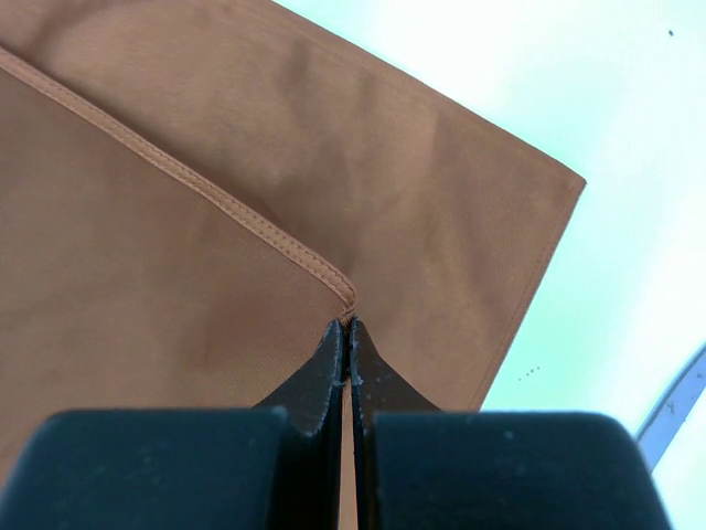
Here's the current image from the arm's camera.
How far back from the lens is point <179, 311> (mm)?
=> 197 millimeters
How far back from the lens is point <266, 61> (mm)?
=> 198 millimeters
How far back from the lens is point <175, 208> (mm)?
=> 194 millimeters
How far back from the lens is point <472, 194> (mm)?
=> 217 millimeters
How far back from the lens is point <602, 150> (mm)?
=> 230 millimeters
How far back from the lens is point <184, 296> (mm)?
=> 197 millimeters
